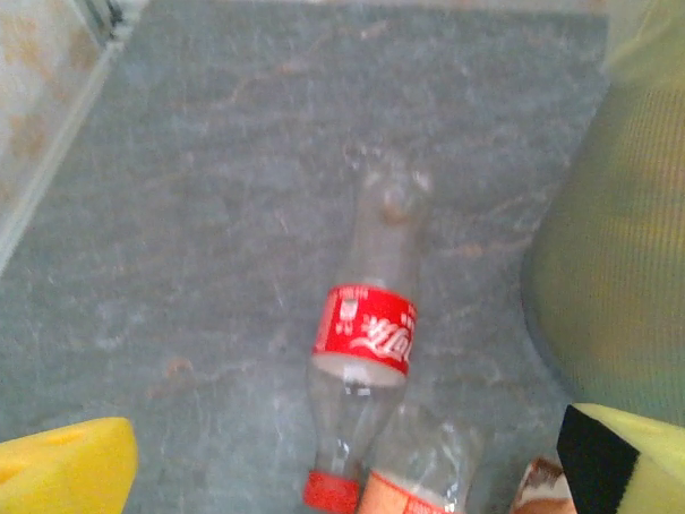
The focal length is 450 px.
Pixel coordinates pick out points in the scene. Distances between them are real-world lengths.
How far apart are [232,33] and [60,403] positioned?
0.405 metres

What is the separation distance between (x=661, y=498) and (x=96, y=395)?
1.110 feet

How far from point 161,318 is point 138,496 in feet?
0.398

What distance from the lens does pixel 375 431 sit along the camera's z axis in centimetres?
26.2

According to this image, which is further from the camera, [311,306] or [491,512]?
[311,306]

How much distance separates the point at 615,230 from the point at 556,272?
0.224 ft

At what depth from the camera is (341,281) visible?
0.297 metres

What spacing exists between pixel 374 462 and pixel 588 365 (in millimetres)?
138

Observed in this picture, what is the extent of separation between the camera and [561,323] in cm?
27.6

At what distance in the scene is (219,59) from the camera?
0.475 meters

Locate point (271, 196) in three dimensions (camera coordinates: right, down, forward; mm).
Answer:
(-62, -52, 387)

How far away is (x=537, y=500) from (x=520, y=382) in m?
0.087

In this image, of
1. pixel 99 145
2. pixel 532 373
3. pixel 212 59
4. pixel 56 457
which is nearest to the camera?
pixel 56 457

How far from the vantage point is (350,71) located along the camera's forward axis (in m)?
0.457

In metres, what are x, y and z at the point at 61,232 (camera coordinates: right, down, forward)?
(-0.241, -0.021, 0.379)

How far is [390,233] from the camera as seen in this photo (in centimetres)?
31.6

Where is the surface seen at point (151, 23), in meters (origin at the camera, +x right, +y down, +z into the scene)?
(-0.220, -0.268, 0.509)

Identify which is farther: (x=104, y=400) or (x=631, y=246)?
(x=104, y=400)

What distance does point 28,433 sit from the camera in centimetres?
30.2

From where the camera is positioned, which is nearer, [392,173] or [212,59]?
[392,173]

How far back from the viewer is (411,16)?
49.5cm

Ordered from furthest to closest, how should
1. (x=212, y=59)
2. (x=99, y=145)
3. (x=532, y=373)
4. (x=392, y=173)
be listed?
(x=212, y=59) → (x=99, y=145) → (x=392, y=173) → (x=532, y=373)

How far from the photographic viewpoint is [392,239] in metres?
0.314
